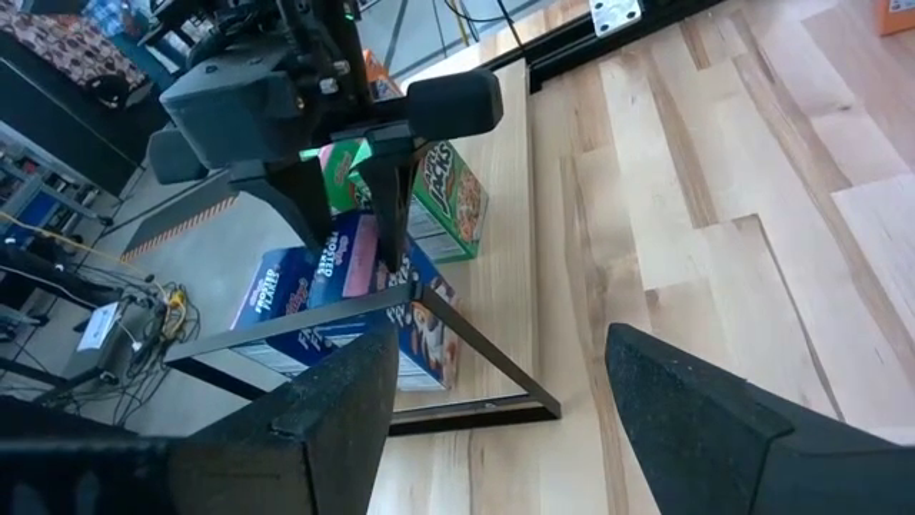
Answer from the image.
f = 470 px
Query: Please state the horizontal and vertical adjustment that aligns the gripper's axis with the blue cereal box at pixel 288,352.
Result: 12.0 centimeters to the left, then 9.7 centimeters down
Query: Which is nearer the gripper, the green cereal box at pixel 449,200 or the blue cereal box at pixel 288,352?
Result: the blue cereal box
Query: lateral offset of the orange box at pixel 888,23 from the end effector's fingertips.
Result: 31.7 centimeters to the right
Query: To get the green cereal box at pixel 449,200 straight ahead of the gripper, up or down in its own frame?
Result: down
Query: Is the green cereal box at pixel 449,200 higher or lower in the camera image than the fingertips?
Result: higher
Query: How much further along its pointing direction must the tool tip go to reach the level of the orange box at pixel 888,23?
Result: about 29.9 centimeters
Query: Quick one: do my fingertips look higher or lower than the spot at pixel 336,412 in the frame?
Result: higher
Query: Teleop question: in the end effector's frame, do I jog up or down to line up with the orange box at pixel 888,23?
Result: up
